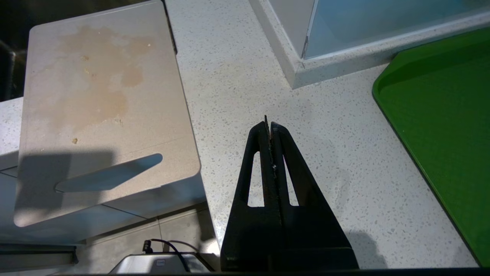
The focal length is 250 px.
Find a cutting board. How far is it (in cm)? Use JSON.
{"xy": [100, 107], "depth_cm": 38.4}
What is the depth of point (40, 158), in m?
0.351
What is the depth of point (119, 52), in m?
0.430
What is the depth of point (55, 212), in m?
0.321
